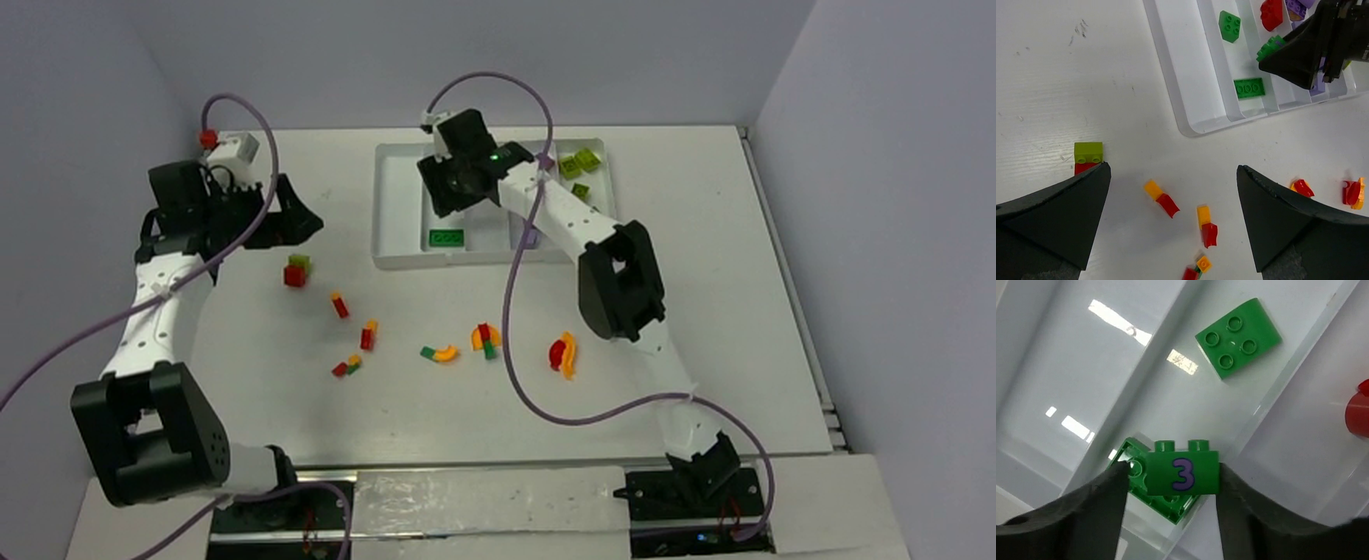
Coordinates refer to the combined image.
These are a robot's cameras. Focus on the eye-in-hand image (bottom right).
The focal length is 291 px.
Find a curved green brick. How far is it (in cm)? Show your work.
Pixel: (1237, 338)
Edges: (1207, 358), (1269, 318)
Size in pixels = √((1269 − 1207)² + (358 − 318)²) = 74 px
Actual size ≈ 4.5 cm
Distance = focal length × actual size ÷ size in pixels = 291 × 4.5 ÷ 74 = 17.7 cm
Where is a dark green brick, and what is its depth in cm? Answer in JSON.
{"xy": [1182, 471], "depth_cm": 13.1}
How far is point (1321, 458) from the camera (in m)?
0.200
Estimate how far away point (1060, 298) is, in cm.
20.6
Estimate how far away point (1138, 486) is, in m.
0.207
